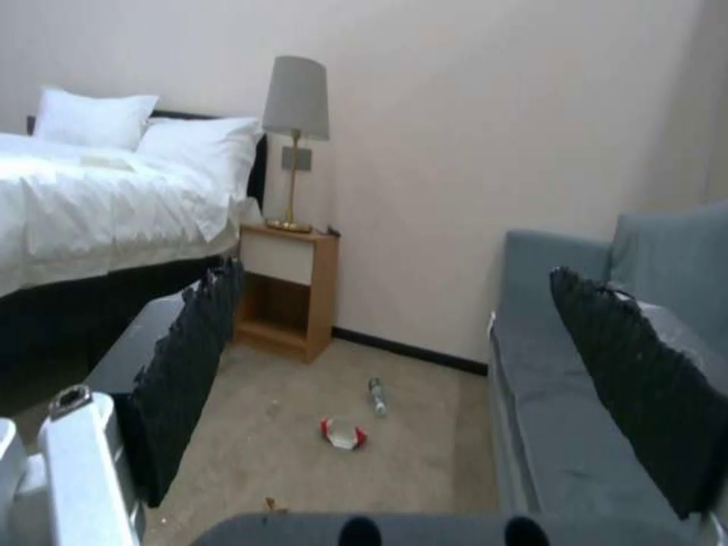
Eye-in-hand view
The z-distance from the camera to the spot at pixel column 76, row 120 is 2.09 metres.
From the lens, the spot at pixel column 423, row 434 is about 1.34 metres away.
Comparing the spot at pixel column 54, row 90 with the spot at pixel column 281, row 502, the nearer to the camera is the spot at pixel column 281, row 502.
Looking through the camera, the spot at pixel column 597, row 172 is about 1.68 metres away.
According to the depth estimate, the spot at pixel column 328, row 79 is 1.96 metres from the camera.
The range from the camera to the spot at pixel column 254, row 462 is 1.07 metres.
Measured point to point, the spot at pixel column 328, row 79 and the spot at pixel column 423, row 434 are 1.42 metres apart.
